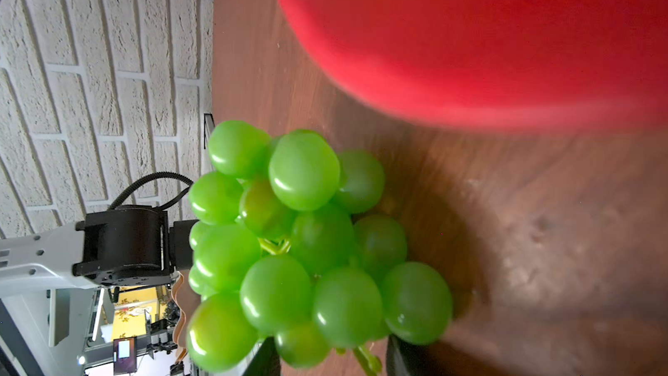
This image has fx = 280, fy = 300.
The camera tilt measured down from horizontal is 29°.
